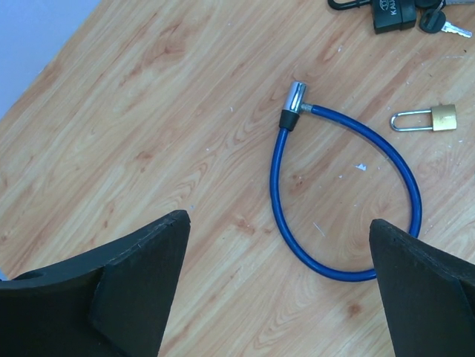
If you slide a sheet of paper up over the printed photo from its bottom edge, which of the small brass padlock located at column 443, row 111 or the black padlock located at column 395, row 16 gets hidden first?
Answer: The small brass padlock.
Which half of the photo, left or right, would you crop off to keep the small brass padlock located at column 443, row 111?
Answer: Left.
Judged from the camera's view, is the sentence 'the black padlock located at column 395, row 16 is not on the gripper's left' true or false?
Answer: True.
